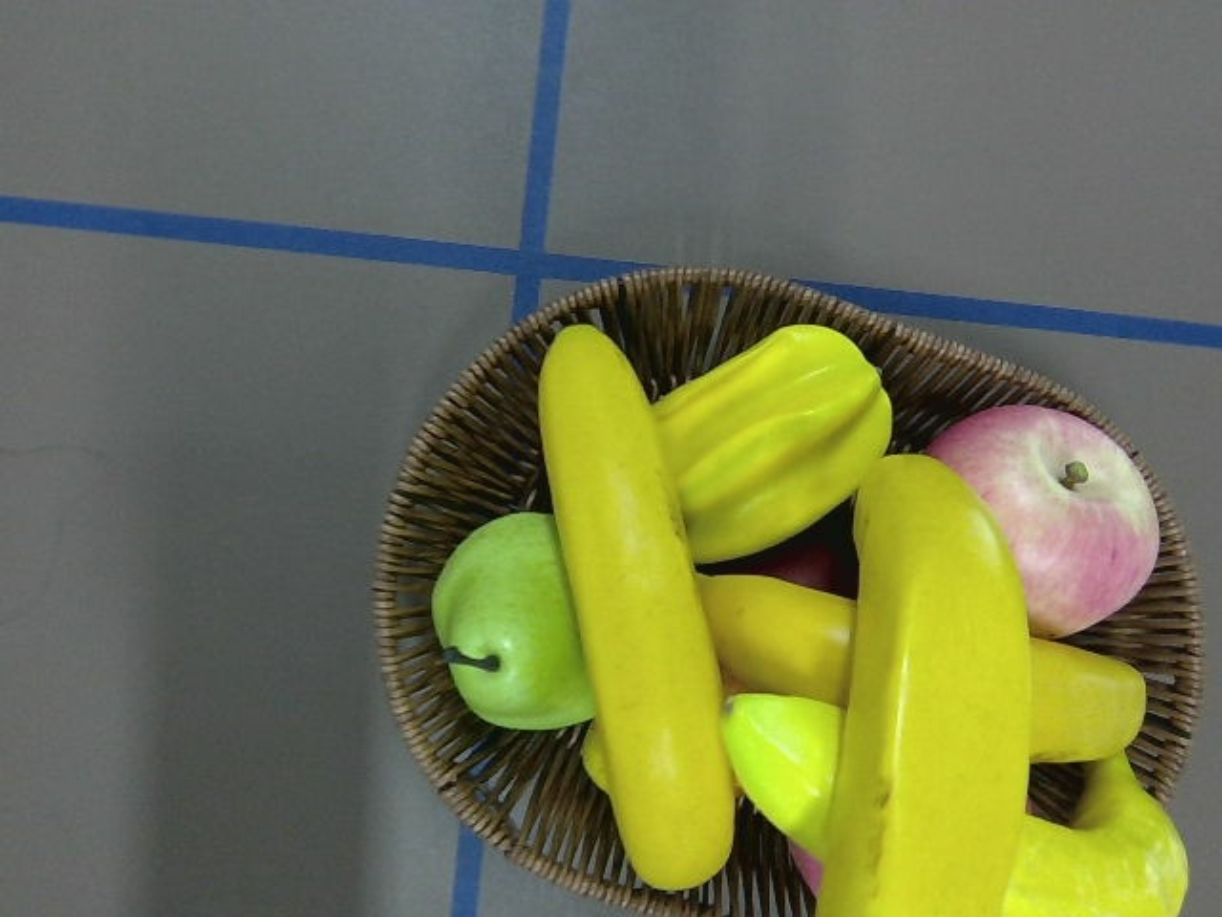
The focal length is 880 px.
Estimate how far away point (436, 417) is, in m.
0.31
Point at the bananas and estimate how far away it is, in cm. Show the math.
Location: (629, 629)
Opposite edges: (577, 616), (700, 598)
Apparent span = sqrt((700 - 577)^2 + (616 - 598)^2) = 124 px
Real span: about 3.6 cm
Depth = focal length * real span / apparent span = 880 * 3.6 / 124 = 25.5 cm
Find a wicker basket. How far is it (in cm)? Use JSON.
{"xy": [432, 553], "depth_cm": 32.2}
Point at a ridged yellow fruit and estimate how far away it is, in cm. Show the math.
Location: (774, 436)
Opposite edges: (726, 362), (817, 519)
Apparent span = sqrt((817 - 726)^2 + (519 - 362)^2) = 181 px
Real span: about 6.2 cm
Depth = focal length * real span / apparent span = 880 * 6.2 / 181 = 30.1 cm
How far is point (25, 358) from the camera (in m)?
0.34
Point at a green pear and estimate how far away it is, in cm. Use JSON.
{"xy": [508, 621], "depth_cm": 26.0}
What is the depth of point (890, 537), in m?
0.24
